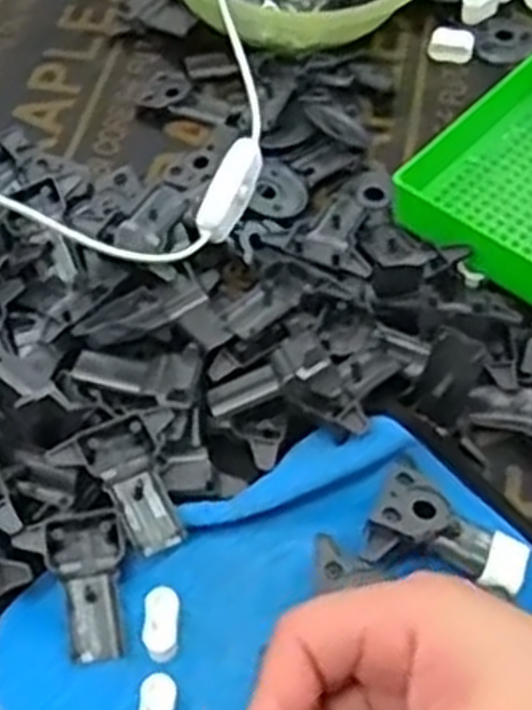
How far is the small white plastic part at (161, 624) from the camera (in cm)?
42.6
